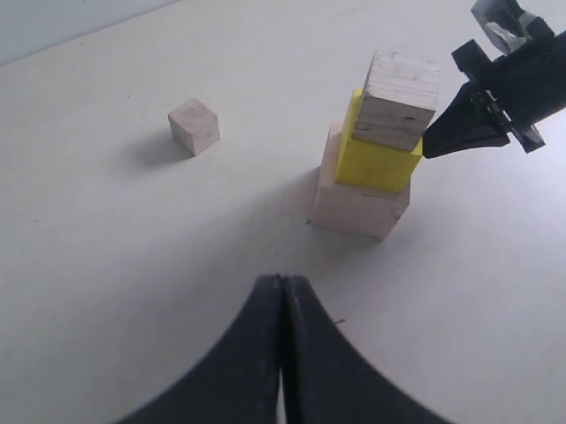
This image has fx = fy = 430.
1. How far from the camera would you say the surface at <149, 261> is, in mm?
432
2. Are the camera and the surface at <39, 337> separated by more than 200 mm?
yes
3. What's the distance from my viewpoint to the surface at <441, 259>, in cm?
45.4
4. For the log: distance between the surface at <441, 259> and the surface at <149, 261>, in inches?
11.7
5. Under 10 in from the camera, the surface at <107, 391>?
no
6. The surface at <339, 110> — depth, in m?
0.544
